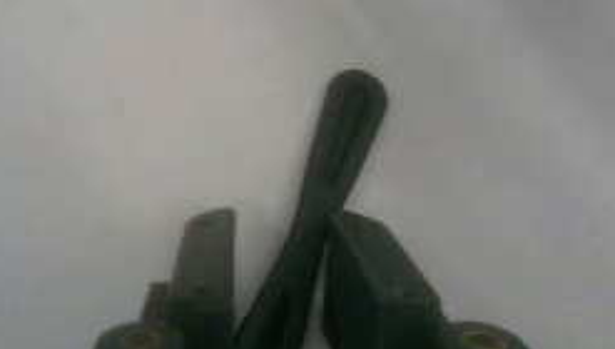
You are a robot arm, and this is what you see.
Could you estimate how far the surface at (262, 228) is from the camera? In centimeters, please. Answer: Roughly 10.9 cm
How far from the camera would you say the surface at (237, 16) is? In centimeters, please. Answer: Roughly 12.6 cm
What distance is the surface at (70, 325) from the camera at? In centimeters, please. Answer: Roughly 10.5 cm
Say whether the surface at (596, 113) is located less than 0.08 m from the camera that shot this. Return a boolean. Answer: False
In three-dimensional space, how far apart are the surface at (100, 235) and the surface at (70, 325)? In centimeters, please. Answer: Roughly 2.0 cm
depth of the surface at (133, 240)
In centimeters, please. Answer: Roughly 11.1 cm
